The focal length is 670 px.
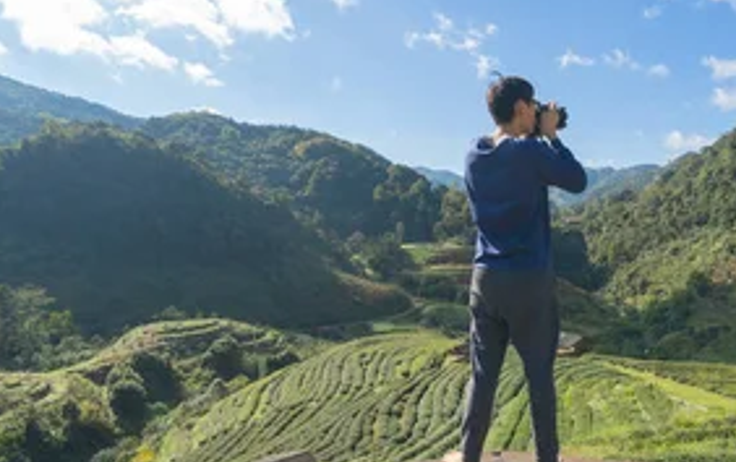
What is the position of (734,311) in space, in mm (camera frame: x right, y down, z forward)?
(35044, 7899, 58719)

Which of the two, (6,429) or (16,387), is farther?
(16,387)

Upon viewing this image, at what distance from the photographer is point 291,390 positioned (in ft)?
213

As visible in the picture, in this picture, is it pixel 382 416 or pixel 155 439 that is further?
pixel 155 439

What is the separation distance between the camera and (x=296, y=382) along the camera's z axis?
67.0 meters

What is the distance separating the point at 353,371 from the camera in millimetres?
66470

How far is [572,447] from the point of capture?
1078 inches

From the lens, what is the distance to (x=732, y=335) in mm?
54328

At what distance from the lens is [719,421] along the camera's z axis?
2837 centimetres

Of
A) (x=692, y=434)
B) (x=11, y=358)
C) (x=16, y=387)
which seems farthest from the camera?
(x=11, y=358)

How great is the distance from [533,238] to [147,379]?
3037 inches

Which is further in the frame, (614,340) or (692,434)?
(614,340)

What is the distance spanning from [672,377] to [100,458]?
42.4 meters

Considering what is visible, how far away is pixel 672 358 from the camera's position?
55887mm

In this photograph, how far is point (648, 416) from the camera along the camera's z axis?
3411cm

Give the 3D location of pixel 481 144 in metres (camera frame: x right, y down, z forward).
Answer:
(0.60, -0.44, 3.37)

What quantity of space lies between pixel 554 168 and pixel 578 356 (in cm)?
5696

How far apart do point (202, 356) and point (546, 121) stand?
82.8m

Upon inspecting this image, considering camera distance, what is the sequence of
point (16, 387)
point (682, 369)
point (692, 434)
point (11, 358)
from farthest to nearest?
point (11, 358)
point (16, 387)
point (682, 369)
point (692, 434)

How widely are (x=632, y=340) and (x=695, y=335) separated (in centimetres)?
850

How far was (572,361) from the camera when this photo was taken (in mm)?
51316

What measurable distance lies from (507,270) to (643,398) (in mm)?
38725

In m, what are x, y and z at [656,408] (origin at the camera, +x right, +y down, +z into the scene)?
(15.94, 9.80, 34.94)
